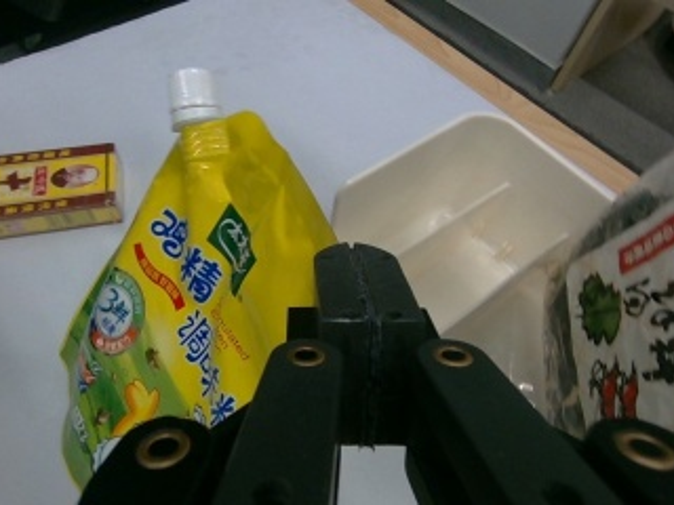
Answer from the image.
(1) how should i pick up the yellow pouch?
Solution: grip it gently around the body and don't squeeze too hard, since it's a soft pouch.
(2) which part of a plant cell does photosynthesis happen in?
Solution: the chloroplast
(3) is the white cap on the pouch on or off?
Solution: it's on
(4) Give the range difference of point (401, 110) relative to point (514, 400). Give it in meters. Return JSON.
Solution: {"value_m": 0.35}
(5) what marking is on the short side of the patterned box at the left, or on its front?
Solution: its front has a small portrait of a person's head along with some red markings.
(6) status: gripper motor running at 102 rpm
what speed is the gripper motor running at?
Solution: the gripper motor is running at 102 rpm.
